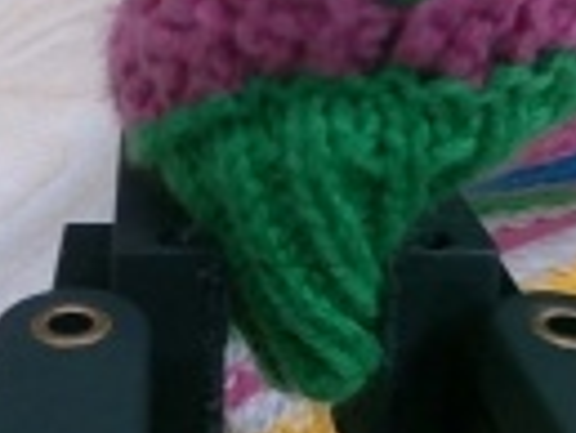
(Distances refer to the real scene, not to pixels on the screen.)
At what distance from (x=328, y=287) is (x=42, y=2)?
0.548 feet

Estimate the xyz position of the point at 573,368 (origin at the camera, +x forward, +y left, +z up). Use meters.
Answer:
(0.072, -0.020, -0.010)

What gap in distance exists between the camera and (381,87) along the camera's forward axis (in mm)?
74

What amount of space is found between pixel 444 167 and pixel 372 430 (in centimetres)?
2.4

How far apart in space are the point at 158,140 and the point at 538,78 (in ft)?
0.101

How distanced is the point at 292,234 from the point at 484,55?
2.1 centimetres

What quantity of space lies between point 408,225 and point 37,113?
137mm

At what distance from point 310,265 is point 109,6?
0.546 feet

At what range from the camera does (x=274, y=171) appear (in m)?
0.078

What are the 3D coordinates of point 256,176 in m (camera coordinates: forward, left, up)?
(0.078, 0.003, 0.003)

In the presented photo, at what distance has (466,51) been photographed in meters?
0.072

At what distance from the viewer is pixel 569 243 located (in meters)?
0.216

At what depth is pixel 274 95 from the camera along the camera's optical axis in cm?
7.6

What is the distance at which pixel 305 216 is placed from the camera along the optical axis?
0.079 m

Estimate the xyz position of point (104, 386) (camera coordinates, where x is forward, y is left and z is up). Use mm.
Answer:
(68, 13, -12)

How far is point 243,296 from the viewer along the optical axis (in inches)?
3.33

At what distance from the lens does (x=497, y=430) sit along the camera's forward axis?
7.8 cm

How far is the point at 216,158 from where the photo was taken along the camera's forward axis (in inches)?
3.11
